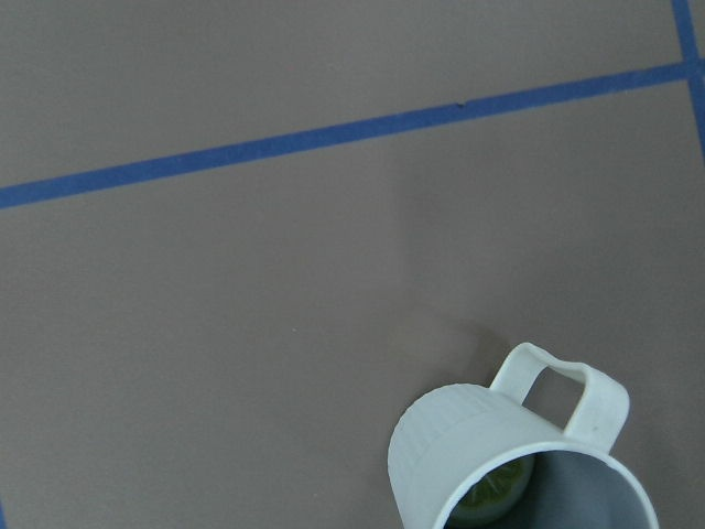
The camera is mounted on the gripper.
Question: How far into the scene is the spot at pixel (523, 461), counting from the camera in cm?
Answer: Approximately 24.2 cm.

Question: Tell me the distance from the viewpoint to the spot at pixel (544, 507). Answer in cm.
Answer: Approximately 23.5 cm.

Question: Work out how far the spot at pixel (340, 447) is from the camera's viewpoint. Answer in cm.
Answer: Approximately 25.8 cm.

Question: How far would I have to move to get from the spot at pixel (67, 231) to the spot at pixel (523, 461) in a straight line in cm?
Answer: Approximately 24.2 cm.

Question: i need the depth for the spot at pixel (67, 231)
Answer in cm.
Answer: Approximately 24.4 cm.

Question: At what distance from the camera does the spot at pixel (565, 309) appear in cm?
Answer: Approximately 27.0 cm.

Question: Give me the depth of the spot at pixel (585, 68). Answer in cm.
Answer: Approximately 27.1 cm.

